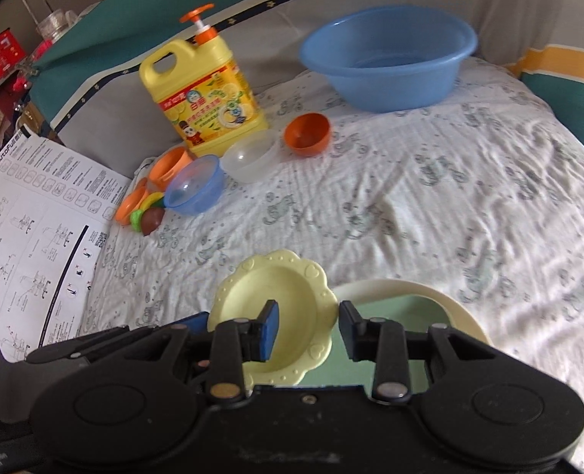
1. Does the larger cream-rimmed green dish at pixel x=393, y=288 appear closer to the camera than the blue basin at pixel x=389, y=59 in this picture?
Yes.
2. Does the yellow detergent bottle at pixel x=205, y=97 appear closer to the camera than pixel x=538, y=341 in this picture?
No.
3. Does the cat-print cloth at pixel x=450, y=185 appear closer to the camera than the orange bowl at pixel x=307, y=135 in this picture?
Yes.
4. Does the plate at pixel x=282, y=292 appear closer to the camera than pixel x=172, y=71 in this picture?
Yes.
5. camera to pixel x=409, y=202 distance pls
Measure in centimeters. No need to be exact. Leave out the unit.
27
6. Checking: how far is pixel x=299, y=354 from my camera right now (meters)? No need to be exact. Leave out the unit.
0.14
